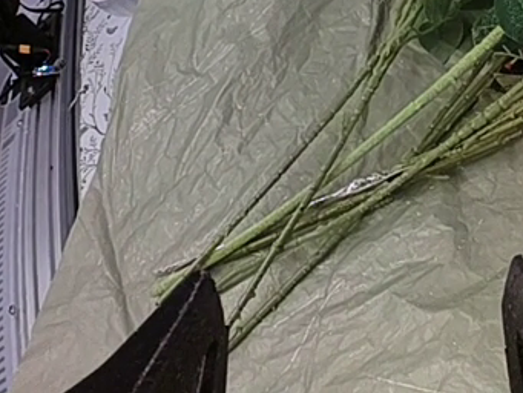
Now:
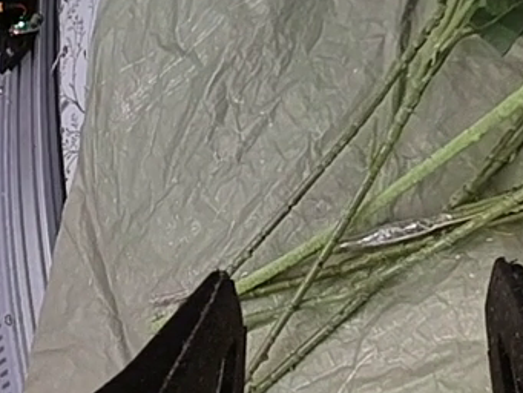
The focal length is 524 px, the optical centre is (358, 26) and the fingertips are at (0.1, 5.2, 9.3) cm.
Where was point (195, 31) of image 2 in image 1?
[209, 57]
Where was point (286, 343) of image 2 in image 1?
[270, 287]
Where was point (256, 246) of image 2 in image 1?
[247, 212]
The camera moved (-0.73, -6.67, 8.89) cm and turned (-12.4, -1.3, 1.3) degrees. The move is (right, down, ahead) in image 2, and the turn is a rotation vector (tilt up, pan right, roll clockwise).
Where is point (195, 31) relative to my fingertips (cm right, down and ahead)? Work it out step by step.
In image 1: (209, 57)
Lens distortion: small
With the camera's turn undone = (209, 57) rotated by (12.4, 1.3, -1.3) degrees = (220, -54)
Disparity in y = -54 - 31 = -85 px
Pixels from centre = -54 - 26 = -80 px
Depth = (focal length * move down - pixels from centre * move ahead) / disparity = (524 * (-6.67) - (-80) * 8.89) / (-85) = (-3495.08 - (-711.2)) / (-85) = -2783.88 / (-85) = 32.8 cm
Right of the camera: about -10.6 cm
Down from the camera: about 0.3 cm
From the fingertips = (right, down, depth) - fingertips = (-10.6, 0.3, 32.8) - (0.1, 5.2, 9.3) = (-10.7, -4.9, 23.5) cm
Between the fingers? no
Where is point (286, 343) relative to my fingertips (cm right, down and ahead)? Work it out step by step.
In image 1: (270, 287)
Lens distortion: too large to triangulate
Depth by eye: about 23.4 cm
Right of the camera: about -3.7 cm
Down from the camera: about 16.3 cm
From the fingertips = (right, down, depth) - fingertips = (-3.7, 16.3, 23.4) - (0.1, 5.2, 9.3) = (-3.8, 11.1, 14.1) cm
Between the fingers? no
